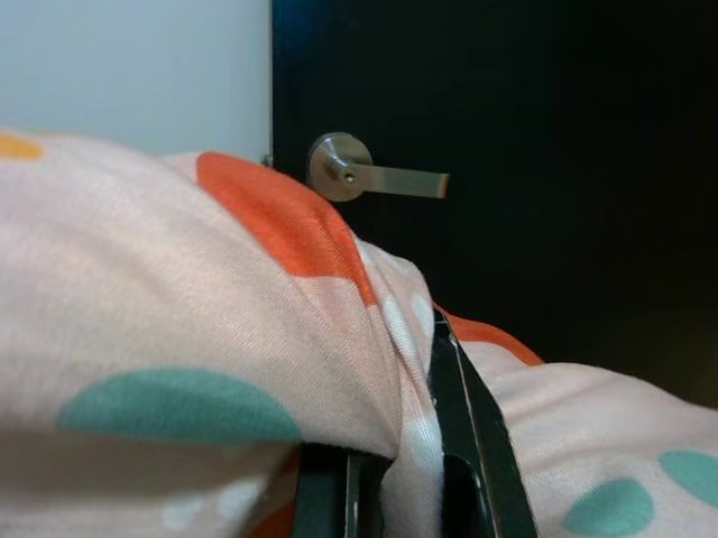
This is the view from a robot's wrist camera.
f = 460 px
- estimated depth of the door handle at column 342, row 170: 539 millimetres
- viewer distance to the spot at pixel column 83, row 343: 59 millimetres
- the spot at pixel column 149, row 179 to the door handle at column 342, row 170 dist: 484 millimetres
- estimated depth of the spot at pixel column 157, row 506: 70 millimetres
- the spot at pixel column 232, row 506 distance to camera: 70 millimetres
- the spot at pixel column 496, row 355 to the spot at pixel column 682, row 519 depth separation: 44 millimetres
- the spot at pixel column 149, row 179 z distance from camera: 66 millimetres
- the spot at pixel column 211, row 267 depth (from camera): 60 millimetres
